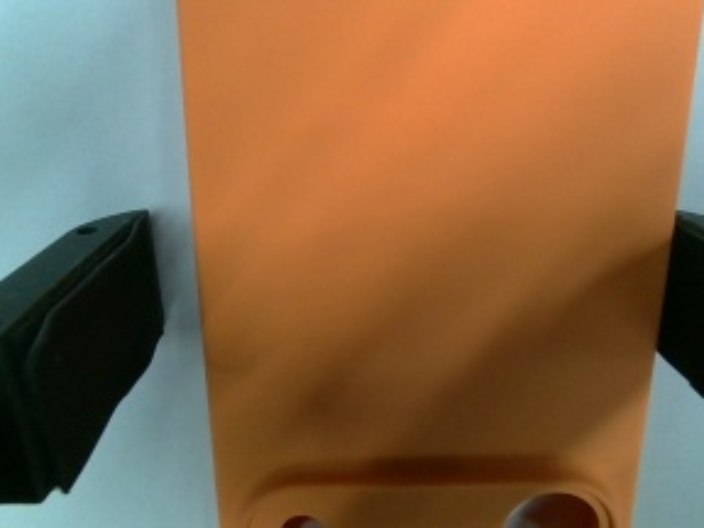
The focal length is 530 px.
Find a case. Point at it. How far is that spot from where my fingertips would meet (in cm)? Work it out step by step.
Where the fingertips would meet: pixel (416, 244), depth ≈ 11.2 cm
Case: pixel (438, 209), depth ≈ 7.6 cm
Forward = object depth − fingertip depth = 7.6 − 11.2 = -3.6 cm
Right of the fingertips ≈ 0.0 cm
Down from the fingertips ≈ -0.6 cm
Straight-line distance = √(forward² + right² + down²) = √((-3.6)² + 0.0² + (-0.6)²) = 3.6 cm
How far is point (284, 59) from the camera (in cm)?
7.1
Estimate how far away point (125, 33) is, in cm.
8.7
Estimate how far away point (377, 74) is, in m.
0.071
